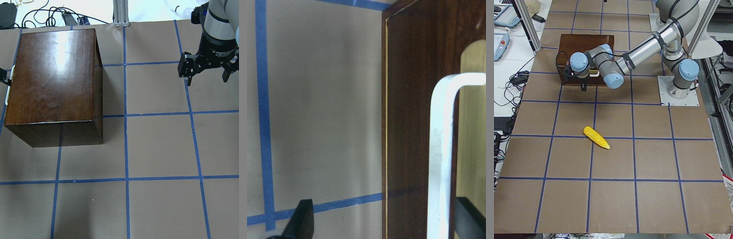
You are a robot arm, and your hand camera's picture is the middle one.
Getting the TCP in line with the white handle located at (442, 159) takes 1.3 inches to the right and 1.5 inches up.
